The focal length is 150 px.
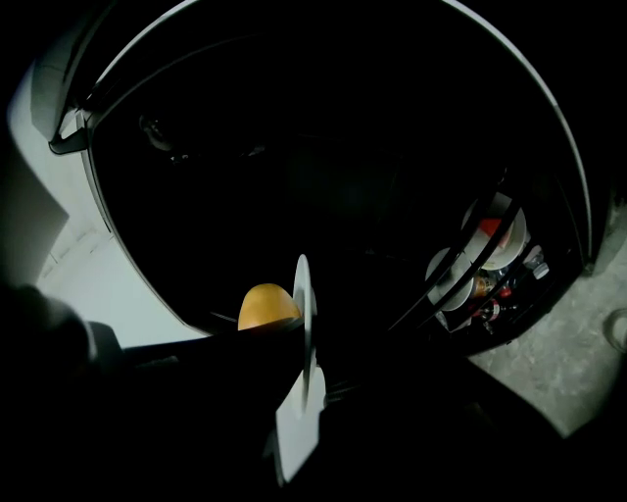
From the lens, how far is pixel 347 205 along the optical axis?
35.1 cm

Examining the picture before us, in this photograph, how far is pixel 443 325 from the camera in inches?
9.94
